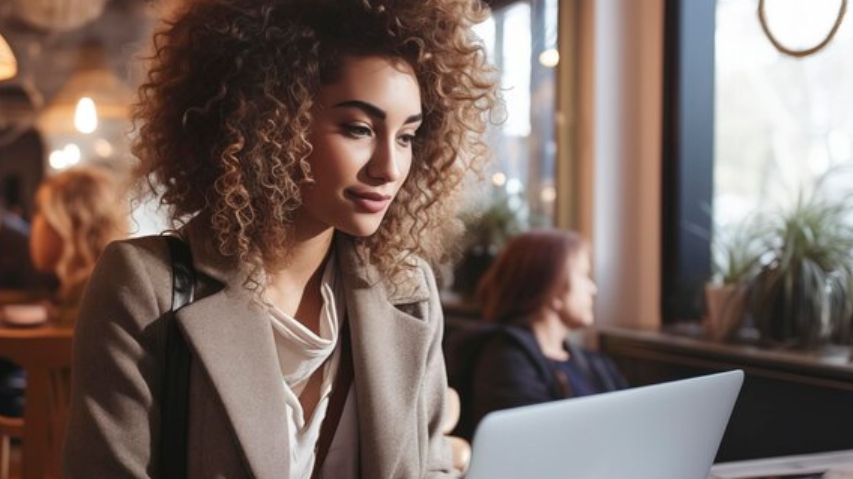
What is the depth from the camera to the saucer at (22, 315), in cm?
361.9
